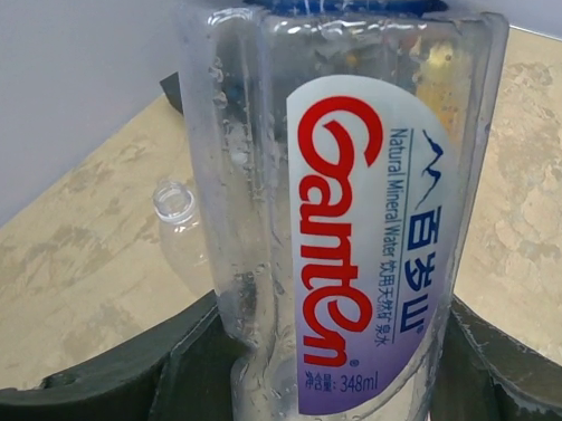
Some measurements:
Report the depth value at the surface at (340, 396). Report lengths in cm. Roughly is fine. I'd say 9cm.
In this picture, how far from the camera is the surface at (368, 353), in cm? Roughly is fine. It's roughly 9cm from the lens.
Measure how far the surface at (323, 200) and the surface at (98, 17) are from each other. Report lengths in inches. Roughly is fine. Looks like 29in.
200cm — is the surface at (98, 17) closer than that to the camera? Yes
